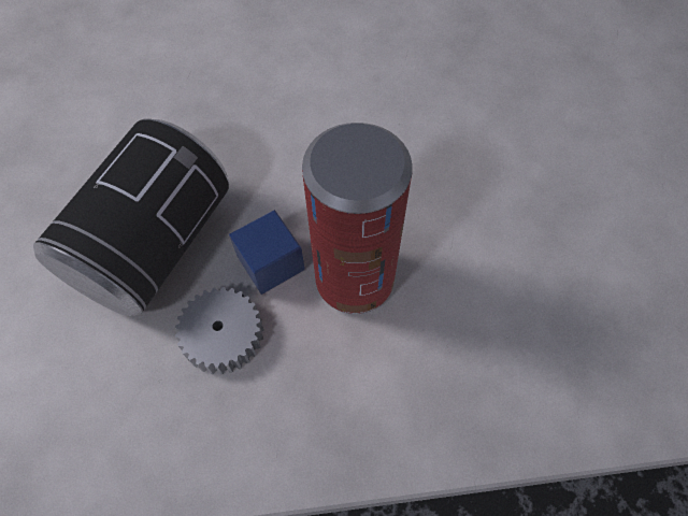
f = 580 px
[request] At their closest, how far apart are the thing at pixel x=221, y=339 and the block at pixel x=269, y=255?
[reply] 1.0 centimeters
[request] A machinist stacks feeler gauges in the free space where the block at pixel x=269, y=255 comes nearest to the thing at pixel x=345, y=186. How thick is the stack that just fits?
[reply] 0.8 centimeters
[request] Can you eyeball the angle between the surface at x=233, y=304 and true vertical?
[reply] 90 degrees
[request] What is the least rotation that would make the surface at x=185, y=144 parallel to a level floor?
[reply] 27 degrees
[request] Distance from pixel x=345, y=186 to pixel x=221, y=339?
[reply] 14.5 centimeters
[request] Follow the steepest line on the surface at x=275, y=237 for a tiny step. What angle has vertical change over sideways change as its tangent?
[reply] 0 degrees
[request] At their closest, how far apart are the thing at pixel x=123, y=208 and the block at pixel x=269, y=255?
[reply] 2.1 centimeters
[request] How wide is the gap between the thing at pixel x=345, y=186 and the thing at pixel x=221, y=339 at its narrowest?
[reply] 4.2 centimeters
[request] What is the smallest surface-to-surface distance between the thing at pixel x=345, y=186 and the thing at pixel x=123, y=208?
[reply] 7.5 centimeters
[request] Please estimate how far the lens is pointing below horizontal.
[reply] 63 degrees
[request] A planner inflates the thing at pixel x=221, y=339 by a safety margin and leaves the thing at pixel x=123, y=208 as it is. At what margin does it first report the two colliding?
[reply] 1.9 centimeters
